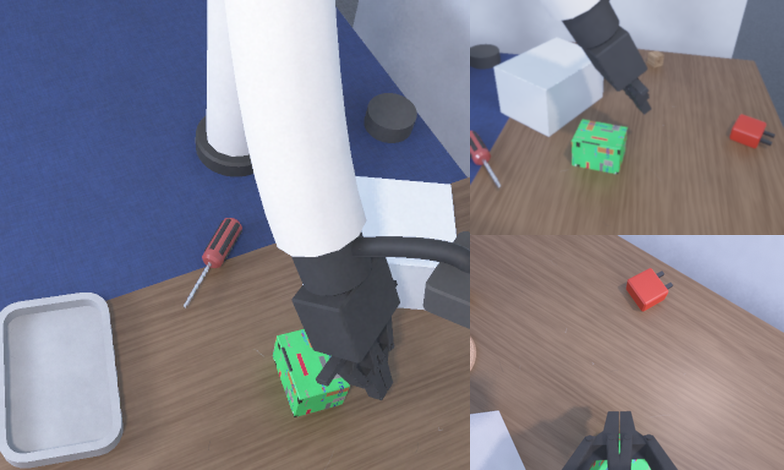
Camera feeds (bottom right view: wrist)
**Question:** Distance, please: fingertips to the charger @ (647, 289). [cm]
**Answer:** The gap is 17.1 cm.

